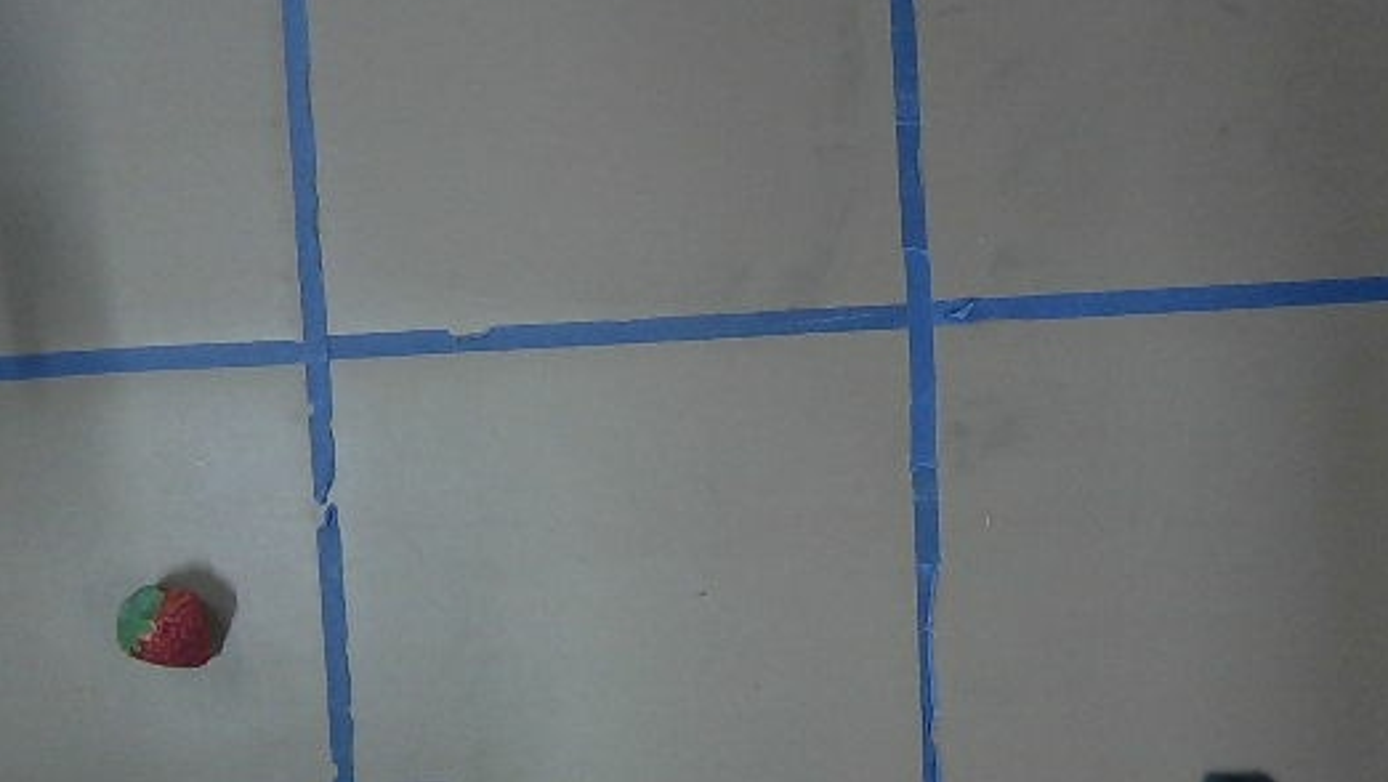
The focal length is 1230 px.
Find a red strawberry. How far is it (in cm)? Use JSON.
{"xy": [168, 629], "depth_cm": 47.5}
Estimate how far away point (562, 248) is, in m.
0.49
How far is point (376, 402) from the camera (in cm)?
49.6
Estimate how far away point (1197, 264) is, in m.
0.49
